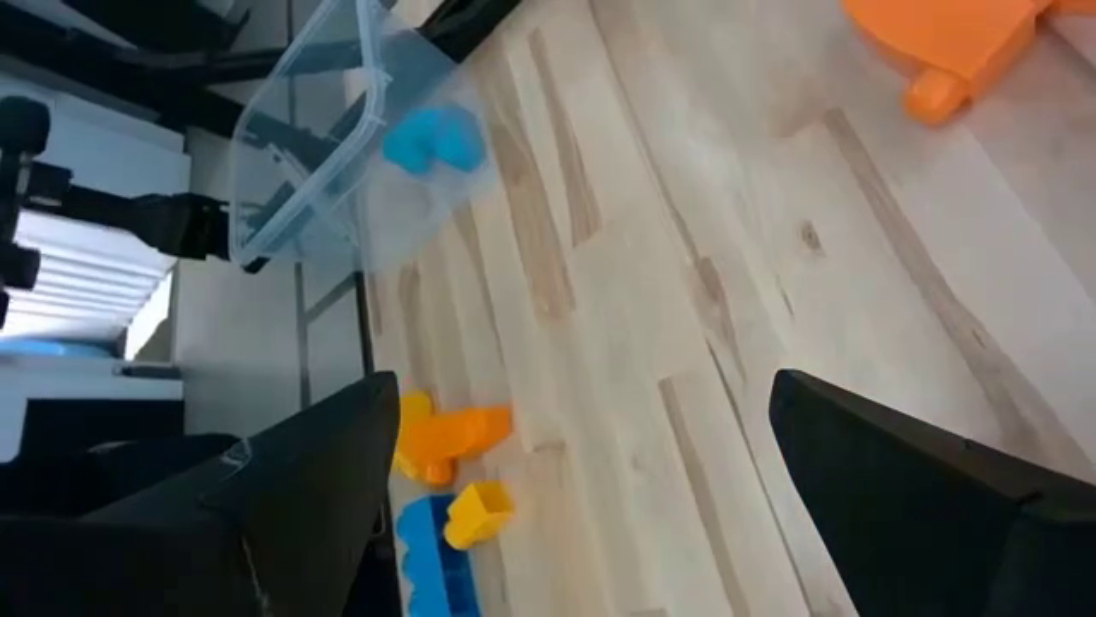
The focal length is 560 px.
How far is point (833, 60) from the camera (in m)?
0.344
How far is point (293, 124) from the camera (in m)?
0.627
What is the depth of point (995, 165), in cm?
28.1
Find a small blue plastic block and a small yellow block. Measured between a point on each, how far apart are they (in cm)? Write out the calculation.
Small blue plastic block: pixel (435, 568), depth ≈ 44.8 cm
Small yellow block: pixel (482, 511), depth ≈ 42.7 cm
Gap across the image ≈ 6.7 cm
Depth gap = 44.8 - 42.7 = 2.1 cm
Total distance = sqrt(gap across the image^2 + depth gap^2) = sqrt(6.7^2 + 2.1^2) = 7.0 cm
